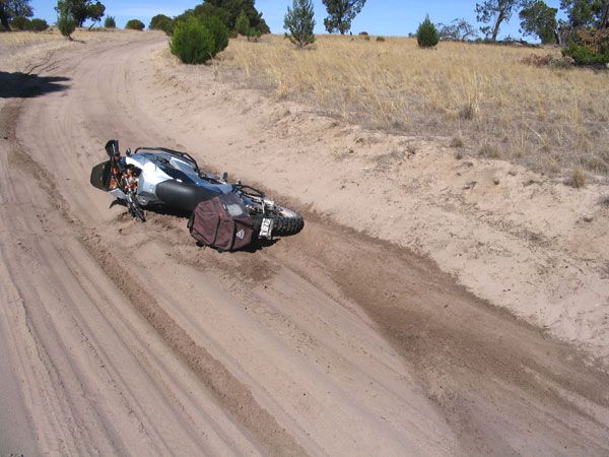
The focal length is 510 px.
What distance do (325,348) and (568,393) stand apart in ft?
7.48

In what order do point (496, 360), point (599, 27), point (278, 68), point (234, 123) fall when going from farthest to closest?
point (599, 27) > point (278, 68) > point (234, 123) > point (496, 360)

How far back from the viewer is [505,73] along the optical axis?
17250 millimetres

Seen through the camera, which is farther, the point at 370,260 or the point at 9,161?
the point at 9,161

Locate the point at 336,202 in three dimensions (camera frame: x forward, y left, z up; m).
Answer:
(8.68, -0.54, 0.44)

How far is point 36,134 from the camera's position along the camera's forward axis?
40.5ft

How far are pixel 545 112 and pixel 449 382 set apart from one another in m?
8.50

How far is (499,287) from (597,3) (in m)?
33.6

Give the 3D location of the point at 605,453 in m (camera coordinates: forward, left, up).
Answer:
(4.08, -2.39, -1.79)

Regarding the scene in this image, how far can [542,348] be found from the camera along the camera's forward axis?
530 cm

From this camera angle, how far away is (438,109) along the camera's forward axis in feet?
38.6

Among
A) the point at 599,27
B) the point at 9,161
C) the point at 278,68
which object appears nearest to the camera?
the point at 9,161

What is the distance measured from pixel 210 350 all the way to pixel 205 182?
128 inches

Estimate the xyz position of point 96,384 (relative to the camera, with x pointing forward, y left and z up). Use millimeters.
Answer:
(4445, 1796, -1348)

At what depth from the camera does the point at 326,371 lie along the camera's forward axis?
190 inches

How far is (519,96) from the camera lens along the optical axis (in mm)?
12914

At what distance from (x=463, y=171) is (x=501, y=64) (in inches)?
572

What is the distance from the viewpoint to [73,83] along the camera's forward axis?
60.8ft

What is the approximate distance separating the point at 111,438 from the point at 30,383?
102 cm

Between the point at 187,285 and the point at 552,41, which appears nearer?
the point at 187,285

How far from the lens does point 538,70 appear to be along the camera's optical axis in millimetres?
19031

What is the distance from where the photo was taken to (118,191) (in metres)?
7.70

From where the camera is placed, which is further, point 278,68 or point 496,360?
point 278,68
